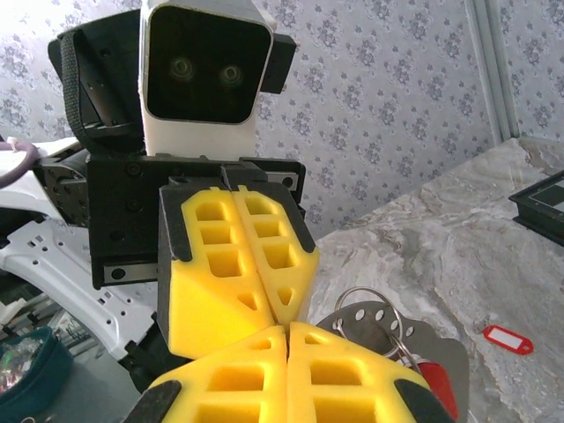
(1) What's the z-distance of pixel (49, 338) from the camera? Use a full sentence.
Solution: The z-distance from the camera to pixel (49, 338) is 663 mm.
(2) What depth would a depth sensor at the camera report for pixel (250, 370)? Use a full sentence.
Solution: The range from the camera to pixel (250, 370) is 72 mm.
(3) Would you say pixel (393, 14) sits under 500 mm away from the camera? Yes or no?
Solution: no
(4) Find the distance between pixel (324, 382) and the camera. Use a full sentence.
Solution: The depth of pixel (324, 382) is 73 mm.
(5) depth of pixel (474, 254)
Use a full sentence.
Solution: The camera sees pixel (474, 254) at a depth of 505 mm.
